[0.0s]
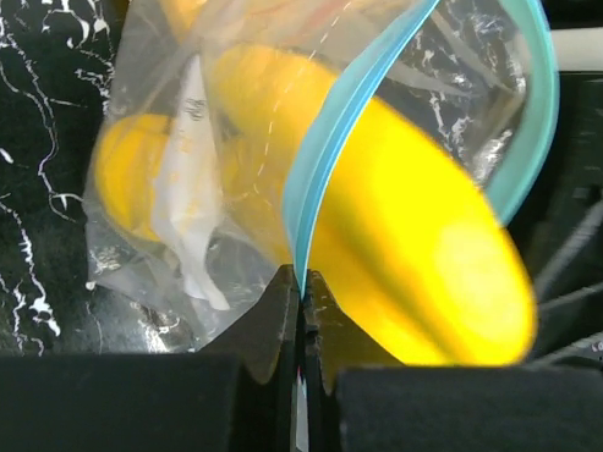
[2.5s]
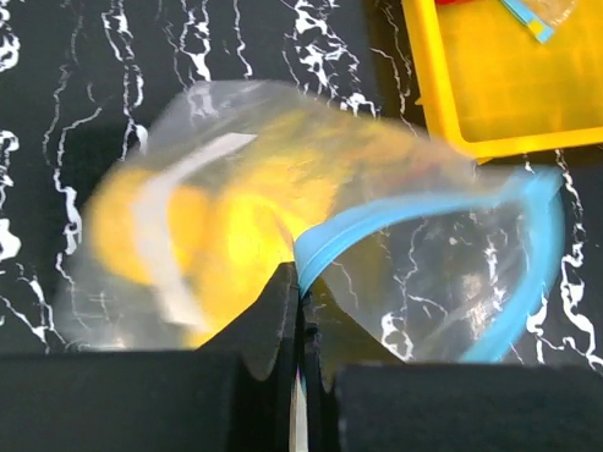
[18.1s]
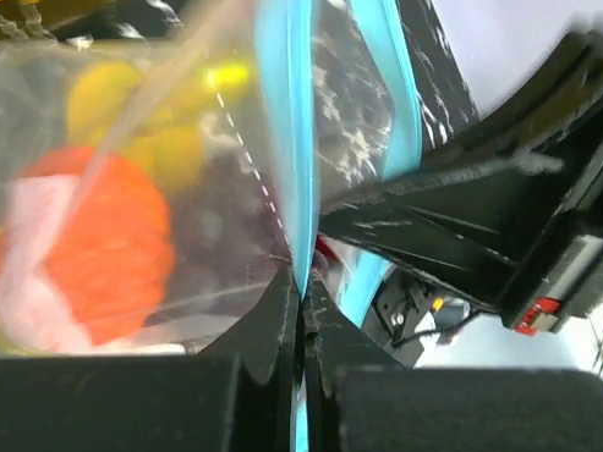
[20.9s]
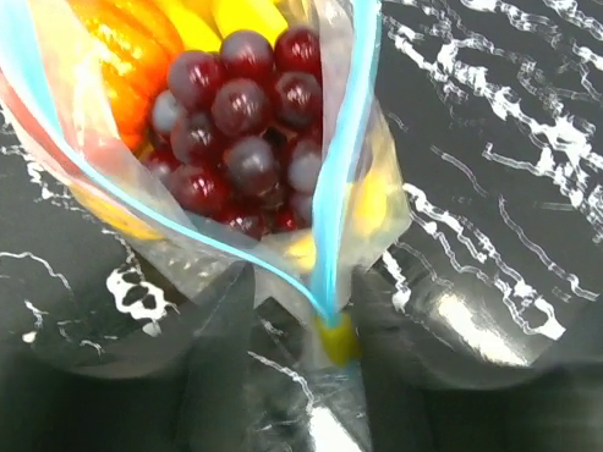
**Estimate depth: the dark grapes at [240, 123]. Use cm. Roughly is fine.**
16

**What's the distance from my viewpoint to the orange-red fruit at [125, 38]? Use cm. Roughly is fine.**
18

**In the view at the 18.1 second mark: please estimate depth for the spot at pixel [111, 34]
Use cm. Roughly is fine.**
36

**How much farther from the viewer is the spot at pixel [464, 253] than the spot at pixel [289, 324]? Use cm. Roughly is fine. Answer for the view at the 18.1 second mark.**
9

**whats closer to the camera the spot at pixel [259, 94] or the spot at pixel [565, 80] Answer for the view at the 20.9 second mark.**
spot at pixel [259, 94]

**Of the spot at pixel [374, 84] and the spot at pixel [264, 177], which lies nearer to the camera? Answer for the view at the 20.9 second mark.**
spot at pixel [264, 177]

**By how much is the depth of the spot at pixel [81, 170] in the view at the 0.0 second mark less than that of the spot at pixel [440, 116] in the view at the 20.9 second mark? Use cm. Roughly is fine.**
5

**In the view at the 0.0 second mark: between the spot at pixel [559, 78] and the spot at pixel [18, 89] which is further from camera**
spot at pixel [18, 89]

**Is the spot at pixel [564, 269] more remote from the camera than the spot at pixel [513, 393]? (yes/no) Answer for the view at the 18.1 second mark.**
yes

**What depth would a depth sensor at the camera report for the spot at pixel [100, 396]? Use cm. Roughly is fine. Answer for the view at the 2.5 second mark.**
3

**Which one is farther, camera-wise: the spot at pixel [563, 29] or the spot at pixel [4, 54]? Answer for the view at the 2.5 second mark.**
spot at pixel [563, 29]

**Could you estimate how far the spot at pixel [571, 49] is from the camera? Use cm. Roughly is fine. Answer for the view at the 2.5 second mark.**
45

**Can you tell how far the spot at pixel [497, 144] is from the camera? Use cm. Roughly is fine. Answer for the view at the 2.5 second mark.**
36

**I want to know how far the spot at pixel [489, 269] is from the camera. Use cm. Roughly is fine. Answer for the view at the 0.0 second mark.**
12

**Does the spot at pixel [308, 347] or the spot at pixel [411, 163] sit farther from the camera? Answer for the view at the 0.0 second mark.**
spot at pixel [411, 163]

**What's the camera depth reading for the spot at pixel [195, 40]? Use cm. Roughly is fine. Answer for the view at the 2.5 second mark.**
40

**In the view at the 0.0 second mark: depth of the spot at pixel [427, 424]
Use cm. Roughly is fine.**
3

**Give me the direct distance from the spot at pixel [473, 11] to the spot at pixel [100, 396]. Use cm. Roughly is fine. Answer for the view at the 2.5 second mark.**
49

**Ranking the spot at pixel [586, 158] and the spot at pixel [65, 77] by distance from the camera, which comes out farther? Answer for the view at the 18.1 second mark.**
spot at pixel [65, 77]

